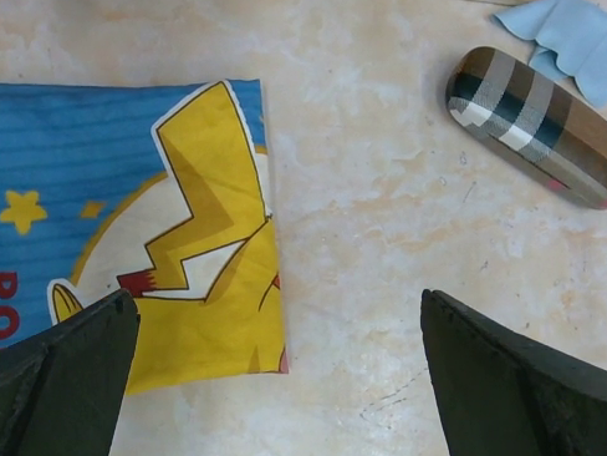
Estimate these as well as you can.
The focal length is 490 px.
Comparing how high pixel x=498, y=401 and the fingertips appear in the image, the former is lower.
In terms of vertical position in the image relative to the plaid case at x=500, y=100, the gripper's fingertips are further down.
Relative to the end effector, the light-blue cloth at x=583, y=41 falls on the right.
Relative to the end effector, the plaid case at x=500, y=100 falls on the right.
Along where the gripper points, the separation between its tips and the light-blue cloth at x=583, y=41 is 11.5 inches.
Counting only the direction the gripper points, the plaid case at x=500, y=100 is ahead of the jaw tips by 8.2 inches.
